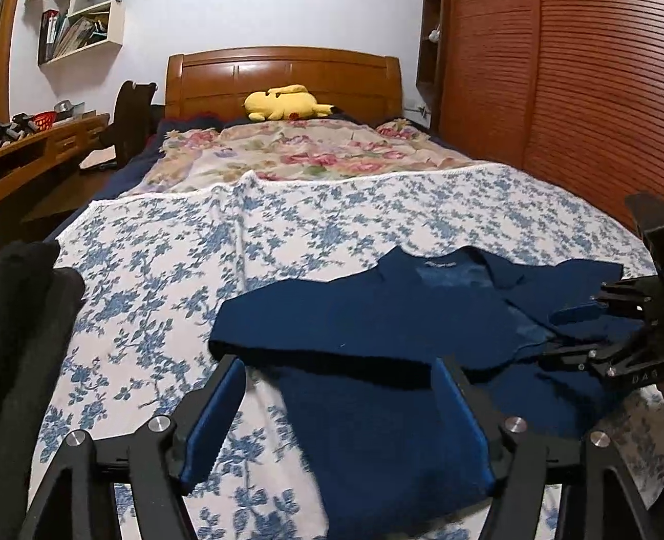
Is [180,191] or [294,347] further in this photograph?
[180,191]

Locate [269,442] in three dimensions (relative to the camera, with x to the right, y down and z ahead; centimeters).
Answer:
(-4.2, 11.4, 18.5)

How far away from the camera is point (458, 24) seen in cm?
114.9

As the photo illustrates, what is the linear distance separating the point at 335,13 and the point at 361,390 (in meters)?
1.987

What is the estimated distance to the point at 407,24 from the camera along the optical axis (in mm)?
1491

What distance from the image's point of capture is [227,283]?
346 millimetres

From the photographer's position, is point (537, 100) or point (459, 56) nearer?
point (537, 100)

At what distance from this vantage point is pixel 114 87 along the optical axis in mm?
1267

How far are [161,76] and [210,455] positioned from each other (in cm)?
194.0

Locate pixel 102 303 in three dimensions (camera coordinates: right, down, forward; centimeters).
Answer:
(-27.4, 3.6, 30.2)

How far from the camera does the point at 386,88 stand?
1644mm

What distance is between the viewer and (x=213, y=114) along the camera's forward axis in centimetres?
140.1

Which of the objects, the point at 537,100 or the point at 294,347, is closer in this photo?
the point at 294,347

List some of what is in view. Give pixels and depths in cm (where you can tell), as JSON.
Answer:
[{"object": "wooden desk", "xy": [13, 153]}, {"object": "blue-flowered bedspread", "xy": [176, 265], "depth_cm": 37.9}, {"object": "wooden headboard", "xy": [284, 71], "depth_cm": 147.1}, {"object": "yellow plush toy", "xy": [284, 103], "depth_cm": 139.2}, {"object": "large navy blue garment", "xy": [387, 341]}]

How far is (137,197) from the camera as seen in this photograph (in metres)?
0.605

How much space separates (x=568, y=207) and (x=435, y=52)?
1.381 m

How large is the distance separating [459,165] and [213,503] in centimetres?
100.1

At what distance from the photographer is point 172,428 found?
0.069 meters
